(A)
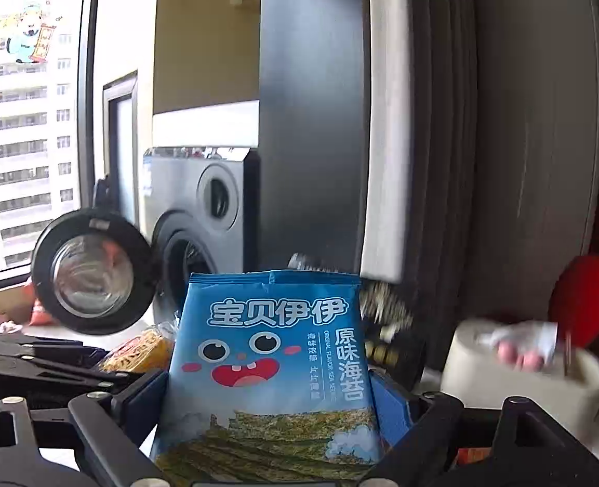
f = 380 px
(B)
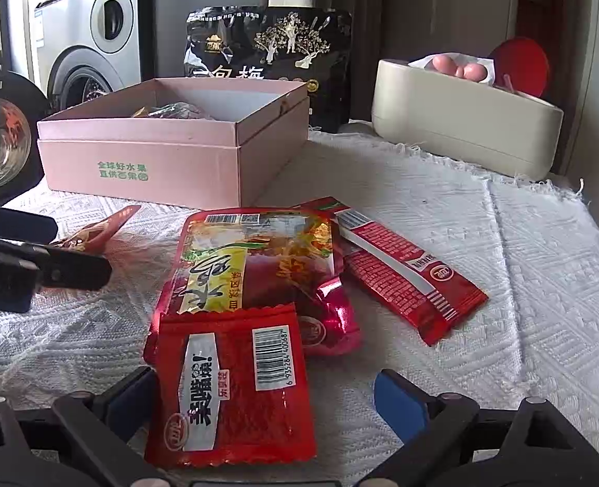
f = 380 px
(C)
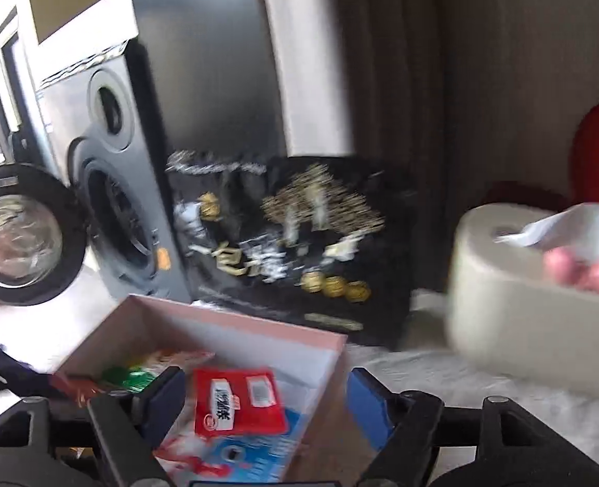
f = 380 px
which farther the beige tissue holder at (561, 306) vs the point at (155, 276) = The point at (155, 276)
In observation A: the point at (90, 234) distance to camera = 1.2 m
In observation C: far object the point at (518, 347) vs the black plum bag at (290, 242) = The black plum bag at (290, 242)
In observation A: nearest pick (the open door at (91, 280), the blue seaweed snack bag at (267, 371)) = The blue seaweed snack bag
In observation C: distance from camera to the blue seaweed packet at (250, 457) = 0.2 m
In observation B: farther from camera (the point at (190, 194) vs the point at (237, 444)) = The point at (190, 194)
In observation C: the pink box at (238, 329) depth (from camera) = 0.3 m
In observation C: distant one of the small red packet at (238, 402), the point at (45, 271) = The point at (45, 271)
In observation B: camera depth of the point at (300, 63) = 0.5 m
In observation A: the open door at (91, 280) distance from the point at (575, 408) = 1.4 m
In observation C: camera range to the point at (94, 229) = 1.1 m
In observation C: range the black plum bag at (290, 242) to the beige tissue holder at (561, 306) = 0.2 m
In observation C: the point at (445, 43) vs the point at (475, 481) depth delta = 0.5 m
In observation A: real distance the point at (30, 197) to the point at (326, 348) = 2.1 m
